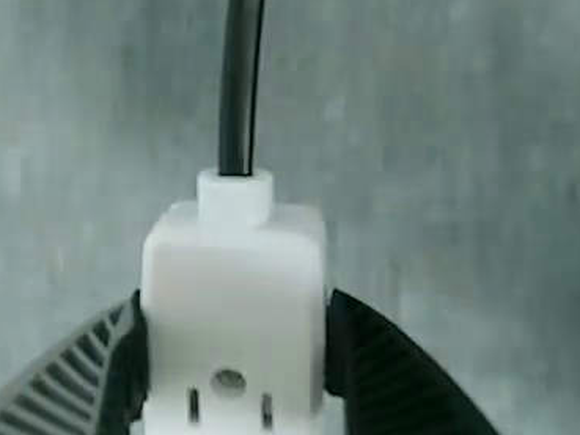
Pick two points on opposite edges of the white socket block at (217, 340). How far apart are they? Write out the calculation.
True size: about 2.8 cm
Endpoints: (150, 340), (323, 340)
Size in the image = 323 - 150 = 173 px
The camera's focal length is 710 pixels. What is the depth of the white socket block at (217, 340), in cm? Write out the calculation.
Depth = focal length * true size / size in the image = 710 * 2.8 / 173 = 11.5 cm
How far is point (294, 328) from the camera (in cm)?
11.3
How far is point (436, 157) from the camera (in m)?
0.205
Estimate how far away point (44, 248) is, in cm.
23.2
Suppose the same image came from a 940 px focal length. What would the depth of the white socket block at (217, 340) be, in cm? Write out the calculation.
Depth = focal length * true size / size in the image = 940 * 2.8 / 173 = 15.2 cm
